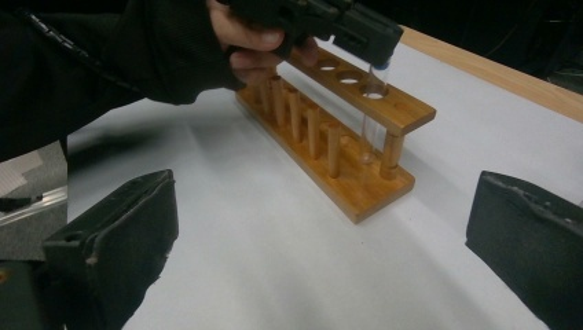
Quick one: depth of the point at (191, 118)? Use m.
0.376

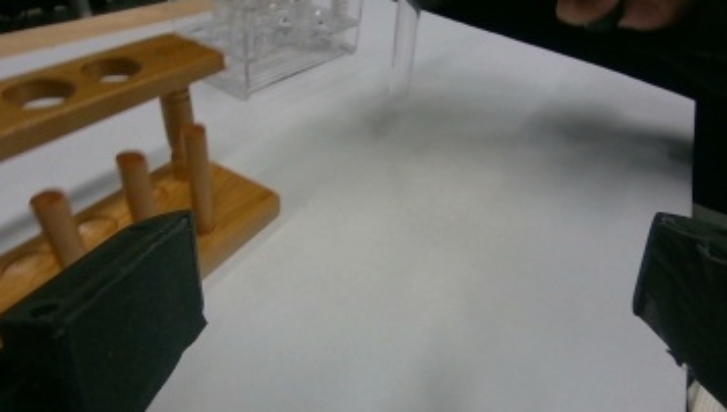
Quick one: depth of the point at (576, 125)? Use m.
0.391

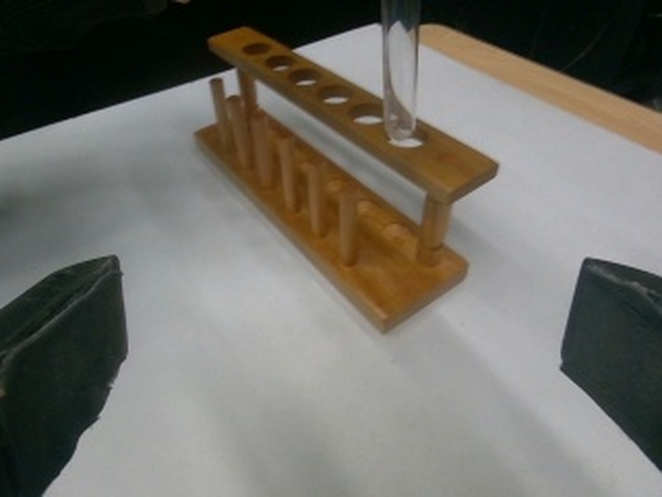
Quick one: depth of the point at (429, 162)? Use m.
0.223

